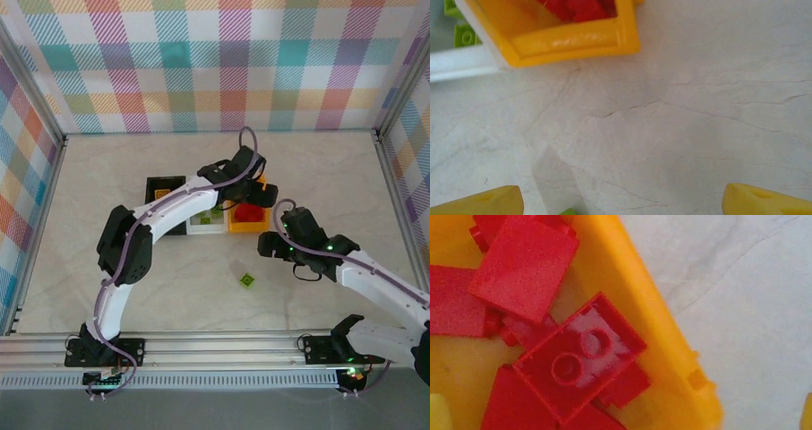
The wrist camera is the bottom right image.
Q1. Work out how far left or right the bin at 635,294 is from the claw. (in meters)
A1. The lateral move that lines the hand up with the bin at 635,294 is 0.005 m right.

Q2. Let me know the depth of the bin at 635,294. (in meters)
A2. Relative to the camera, the bin at 635,294 sits at a depth of 0.147 m.

